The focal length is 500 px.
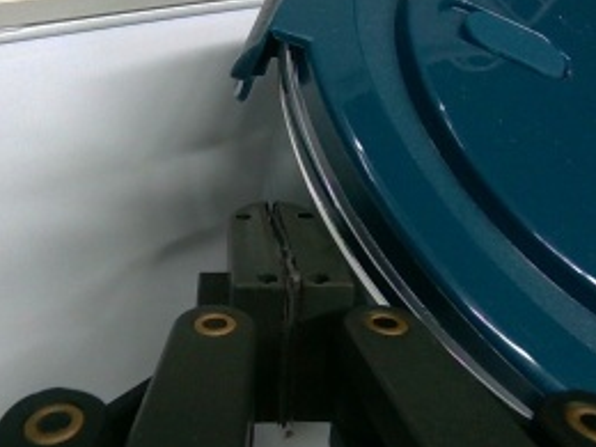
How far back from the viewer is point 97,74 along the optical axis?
5.82 inches

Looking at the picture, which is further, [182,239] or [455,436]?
[182,239]

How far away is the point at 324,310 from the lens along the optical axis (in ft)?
0.266

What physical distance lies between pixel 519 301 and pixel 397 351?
0.028 meters

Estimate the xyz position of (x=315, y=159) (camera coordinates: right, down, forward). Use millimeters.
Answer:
(3, -12, 94)

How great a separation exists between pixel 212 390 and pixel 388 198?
4.4cm

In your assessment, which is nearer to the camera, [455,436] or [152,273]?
[455,436]

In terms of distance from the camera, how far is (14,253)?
11.3cm

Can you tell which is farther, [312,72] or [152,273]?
[152,273]

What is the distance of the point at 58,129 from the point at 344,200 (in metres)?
0.090

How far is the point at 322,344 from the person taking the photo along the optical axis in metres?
0.081

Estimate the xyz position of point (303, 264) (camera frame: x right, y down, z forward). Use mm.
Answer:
(1, 7, 86)

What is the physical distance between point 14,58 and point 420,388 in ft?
0.471

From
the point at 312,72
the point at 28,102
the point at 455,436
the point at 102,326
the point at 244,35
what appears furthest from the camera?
the point at 244,35

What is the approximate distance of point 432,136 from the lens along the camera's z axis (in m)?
0.101

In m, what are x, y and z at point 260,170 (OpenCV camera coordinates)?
(-0.012, -0.016, 0.154)

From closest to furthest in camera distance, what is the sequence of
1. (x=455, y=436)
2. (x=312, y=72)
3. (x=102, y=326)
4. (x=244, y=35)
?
(x=455, y=436)
(x=312, y=72)
(x=102, y=326)
(x=244, y=35)

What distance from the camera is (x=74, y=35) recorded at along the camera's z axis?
0.497ft

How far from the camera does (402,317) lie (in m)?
0.077

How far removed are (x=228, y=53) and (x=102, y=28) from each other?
43 mm

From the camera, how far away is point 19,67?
13.8 cm

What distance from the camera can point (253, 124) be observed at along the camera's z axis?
16.3 centimetres

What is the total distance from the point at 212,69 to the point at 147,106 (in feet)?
0.096
